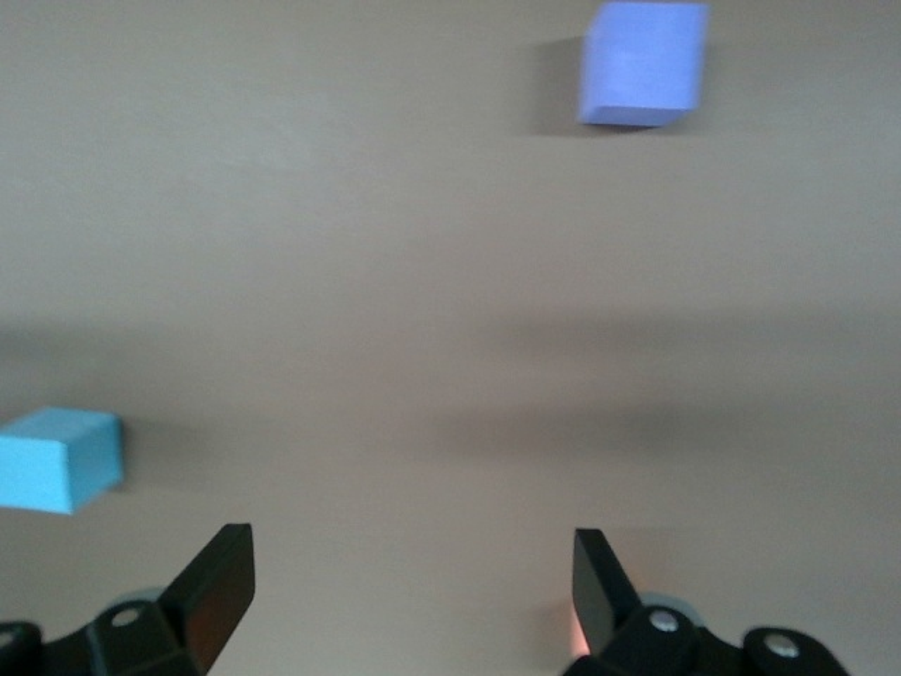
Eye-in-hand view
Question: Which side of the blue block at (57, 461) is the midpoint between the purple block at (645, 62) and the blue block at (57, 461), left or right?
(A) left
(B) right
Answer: (B)

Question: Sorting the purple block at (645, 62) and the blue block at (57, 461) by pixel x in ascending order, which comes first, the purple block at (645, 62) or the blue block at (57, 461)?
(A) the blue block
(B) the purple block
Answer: (A)

